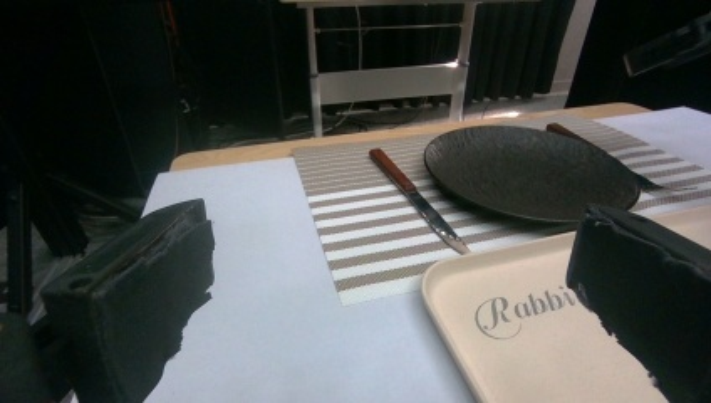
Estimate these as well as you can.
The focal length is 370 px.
### Range to pixel (x=542, y=383) in metres? Leave out the unit.
0.204

### What's the distance to the plate at (x=529, y=172) from the camera position in metres? Leave out the unit.
0.396

### How far off is the knife at (x=415, y=197) from whoever took this picture in metres? Leave out the unit.
0.363

